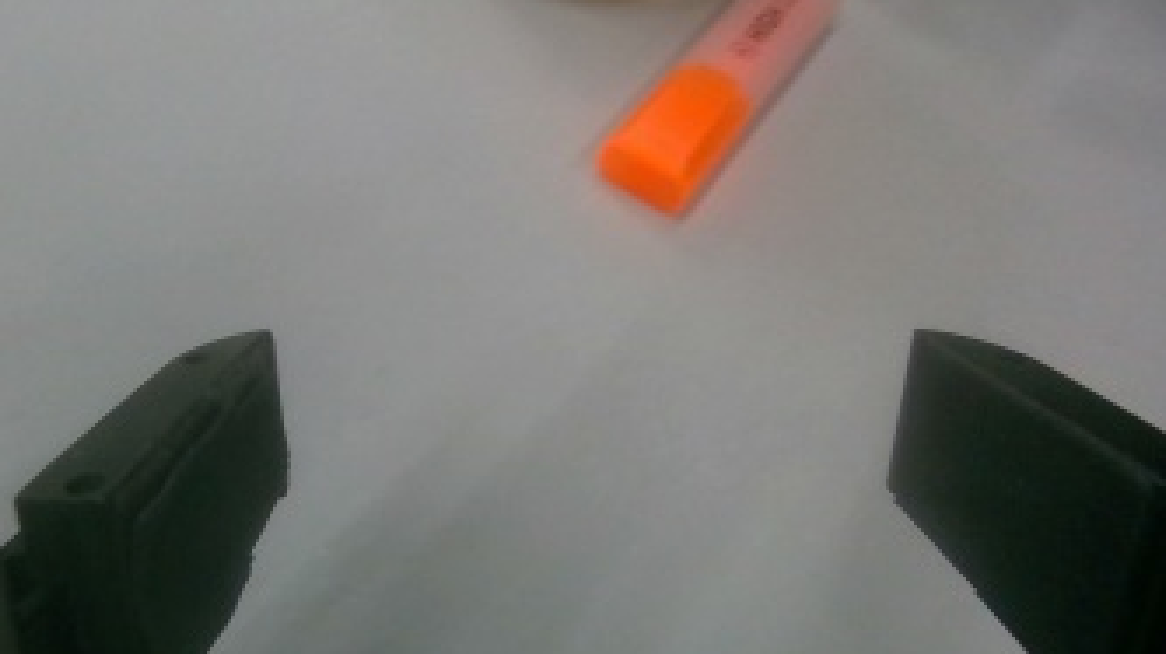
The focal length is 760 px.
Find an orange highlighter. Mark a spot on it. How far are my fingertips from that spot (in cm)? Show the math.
Where the fingertips would meet: at (580, 365), depth ~ 11.2 cm
Orange highlighter: at (667, 145), depth ~ 18.0 cm
Ahead = object depth - fingertip depth = 18.0 - 11.2 = 6.8 cm
Right of the fingertips ~ 2.7 cm
Down from the fingertips ~ -4.8 cm
Distance = sqrt(ahead**2 + right**2 + down**2) = sqrt(6.8**2 + 2.7**2 + (-4.8)**2) = 8.8 cm
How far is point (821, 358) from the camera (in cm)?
16.6
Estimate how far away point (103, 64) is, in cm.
18.8
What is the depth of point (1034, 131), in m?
0.225
